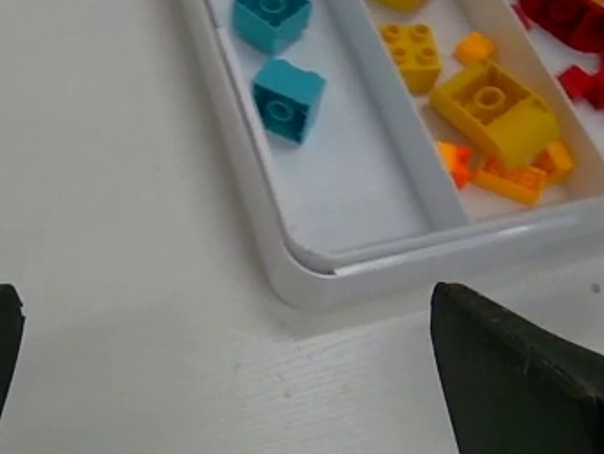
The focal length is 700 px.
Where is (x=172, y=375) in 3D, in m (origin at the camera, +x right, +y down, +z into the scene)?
(-0.056, 0.064, 0.298)

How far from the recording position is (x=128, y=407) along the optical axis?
0.289 m

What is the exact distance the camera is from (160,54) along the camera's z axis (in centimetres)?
37.9

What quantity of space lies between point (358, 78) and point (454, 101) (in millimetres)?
57

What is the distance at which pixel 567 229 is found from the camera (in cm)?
32.7

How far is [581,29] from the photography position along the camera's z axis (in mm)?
405

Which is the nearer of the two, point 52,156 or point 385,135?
point 52,156

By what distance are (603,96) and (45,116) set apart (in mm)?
300

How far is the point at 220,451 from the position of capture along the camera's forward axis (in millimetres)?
286

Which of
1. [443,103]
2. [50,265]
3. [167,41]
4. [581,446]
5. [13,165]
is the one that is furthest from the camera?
[167,41]

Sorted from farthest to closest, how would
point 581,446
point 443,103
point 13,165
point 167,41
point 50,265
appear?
1. point 167,41
2. point 443,103
3. point 13,165
4. point 50,265
5. point 581,446

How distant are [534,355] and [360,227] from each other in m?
0.235

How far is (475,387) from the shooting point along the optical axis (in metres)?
0.126

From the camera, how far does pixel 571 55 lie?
1.360 ft

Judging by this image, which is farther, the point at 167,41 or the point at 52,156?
the point at 167,41

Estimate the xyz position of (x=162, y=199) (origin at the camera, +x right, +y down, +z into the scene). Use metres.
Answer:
(-0.069, -0.014, 0.337)

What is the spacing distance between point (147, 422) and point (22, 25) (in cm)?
23.3

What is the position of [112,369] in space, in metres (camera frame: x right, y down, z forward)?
(-0.082, 0.062, 0.295)

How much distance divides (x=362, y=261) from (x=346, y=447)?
79 millimetres

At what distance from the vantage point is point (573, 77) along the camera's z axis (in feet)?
1.266

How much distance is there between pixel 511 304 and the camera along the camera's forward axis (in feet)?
1.108

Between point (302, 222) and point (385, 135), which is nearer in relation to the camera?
point (302, 222)

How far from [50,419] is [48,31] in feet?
0.708
